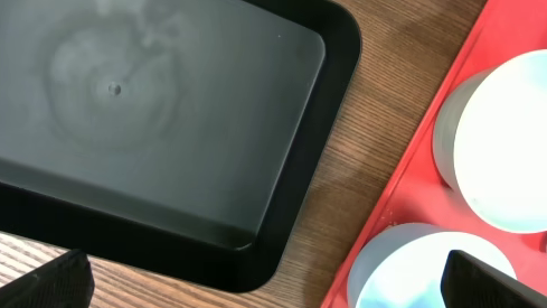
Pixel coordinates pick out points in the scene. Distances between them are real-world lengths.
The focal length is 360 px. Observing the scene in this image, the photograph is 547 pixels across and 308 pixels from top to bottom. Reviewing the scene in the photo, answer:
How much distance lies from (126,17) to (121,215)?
0.13 metres

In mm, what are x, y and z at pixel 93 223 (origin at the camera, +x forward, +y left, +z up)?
(240, 120, -46)

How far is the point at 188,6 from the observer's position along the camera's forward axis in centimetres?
22.9

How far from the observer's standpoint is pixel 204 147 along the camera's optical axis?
24.9 cm

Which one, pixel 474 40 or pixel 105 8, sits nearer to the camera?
pixel 105 8

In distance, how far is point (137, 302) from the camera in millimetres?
267

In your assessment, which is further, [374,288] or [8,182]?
[374,288]

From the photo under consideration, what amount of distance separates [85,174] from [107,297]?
3.65 inches

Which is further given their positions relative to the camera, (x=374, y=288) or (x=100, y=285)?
(x=374, y=288)

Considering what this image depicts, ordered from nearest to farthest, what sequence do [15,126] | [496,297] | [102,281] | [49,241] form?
[496,297]
[49,241]
[15,126]
[102,281]

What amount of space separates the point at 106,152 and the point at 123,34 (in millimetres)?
78

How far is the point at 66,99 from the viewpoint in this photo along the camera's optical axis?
0.23m

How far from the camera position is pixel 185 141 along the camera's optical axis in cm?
24.7

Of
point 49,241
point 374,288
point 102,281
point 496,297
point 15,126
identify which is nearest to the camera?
point 496,297

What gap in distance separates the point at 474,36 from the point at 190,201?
23.5 cm

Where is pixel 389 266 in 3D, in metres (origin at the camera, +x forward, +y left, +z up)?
(0.286, -0.090, -0.087)

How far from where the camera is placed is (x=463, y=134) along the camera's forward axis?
26.5cm

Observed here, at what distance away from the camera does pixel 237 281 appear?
0.787ft

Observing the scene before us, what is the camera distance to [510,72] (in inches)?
10.19

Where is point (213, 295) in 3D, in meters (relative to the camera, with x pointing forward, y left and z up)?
(0.275, 0.045, -0.105)

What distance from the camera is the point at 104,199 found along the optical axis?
0.25 meters

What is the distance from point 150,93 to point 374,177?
0.560ft
